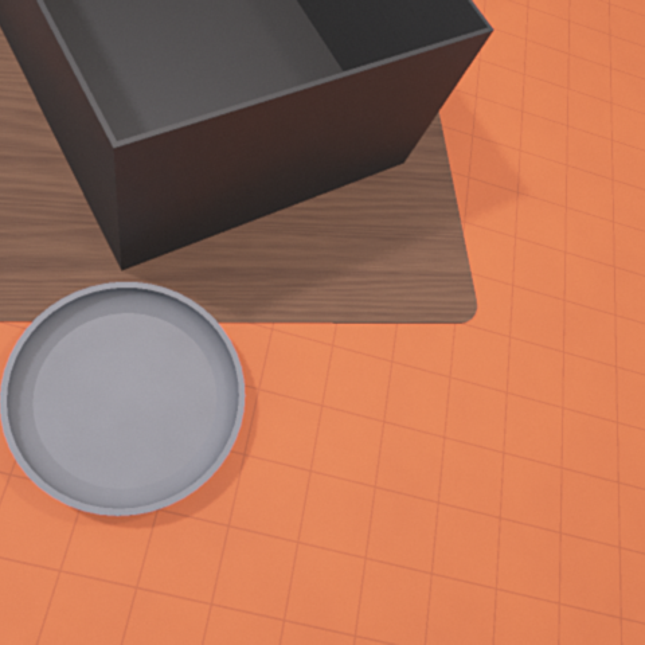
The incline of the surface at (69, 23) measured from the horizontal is 0 deg.
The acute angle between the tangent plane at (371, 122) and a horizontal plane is 90 deg.
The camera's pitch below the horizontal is 64 deg.
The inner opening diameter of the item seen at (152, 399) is 13 centimeters.
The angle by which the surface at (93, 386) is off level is 0 deg.
